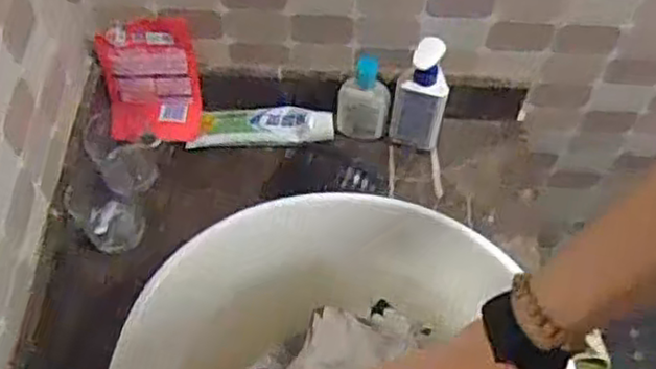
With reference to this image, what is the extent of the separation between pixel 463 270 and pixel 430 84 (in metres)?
0.24

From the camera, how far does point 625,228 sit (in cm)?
44.7

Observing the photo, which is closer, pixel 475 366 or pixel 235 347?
pixel 475 366

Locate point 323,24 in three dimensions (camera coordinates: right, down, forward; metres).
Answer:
(-0.005, -0.181, 0.840)

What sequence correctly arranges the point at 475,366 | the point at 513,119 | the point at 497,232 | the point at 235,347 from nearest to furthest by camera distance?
1. the point at 475,366
2. the point at 235,347
3. the point at 497,232
4. the point at 513,119

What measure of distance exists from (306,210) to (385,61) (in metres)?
0.26

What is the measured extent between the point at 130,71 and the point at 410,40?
13.29 inches

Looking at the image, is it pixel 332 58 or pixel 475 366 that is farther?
pixel 332 58

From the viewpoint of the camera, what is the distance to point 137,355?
64.6cm

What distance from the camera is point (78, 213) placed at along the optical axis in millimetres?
795

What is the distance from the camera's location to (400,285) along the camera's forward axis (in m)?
0.71

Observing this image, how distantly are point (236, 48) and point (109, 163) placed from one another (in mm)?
203

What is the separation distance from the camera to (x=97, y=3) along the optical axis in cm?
82.6

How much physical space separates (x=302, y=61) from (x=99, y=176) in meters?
0.27

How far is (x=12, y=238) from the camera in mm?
711

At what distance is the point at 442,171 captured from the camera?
91.8cm

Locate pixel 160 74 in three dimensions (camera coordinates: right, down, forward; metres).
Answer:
(-0.204, -0.133, 0.897)

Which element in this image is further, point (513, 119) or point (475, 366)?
point (513, 119)

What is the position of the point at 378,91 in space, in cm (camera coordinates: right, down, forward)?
(5.8, -10.5, 83.6)

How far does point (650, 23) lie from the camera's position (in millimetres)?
806

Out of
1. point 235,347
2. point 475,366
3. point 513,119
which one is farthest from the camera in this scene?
point 513,119

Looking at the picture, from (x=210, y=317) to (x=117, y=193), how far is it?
24.3 cm

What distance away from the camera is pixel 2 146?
674mm
